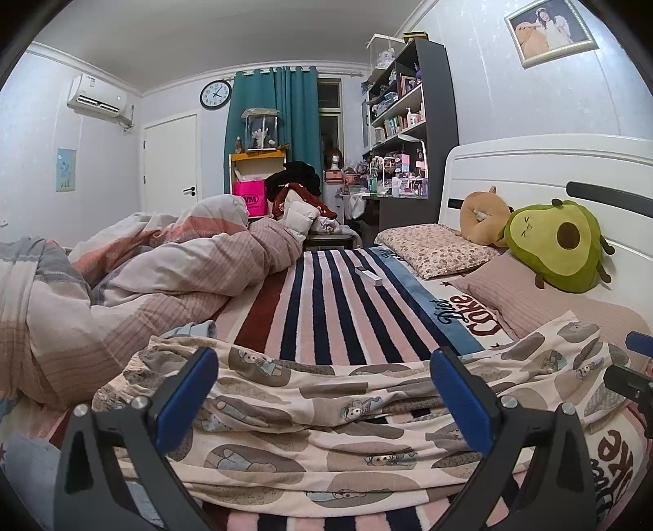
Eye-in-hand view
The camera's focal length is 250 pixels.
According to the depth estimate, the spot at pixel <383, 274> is 36.9 in from the camera.
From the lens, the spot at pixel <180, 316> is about 19.3 in away.
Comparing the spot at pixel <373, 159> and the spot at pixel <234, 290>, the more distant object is the spot at pixel <373, 159>.
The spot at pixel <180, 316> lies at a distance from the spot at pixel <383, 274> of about 28.0 in.
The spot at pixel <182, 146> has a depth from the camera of 97.3 in.
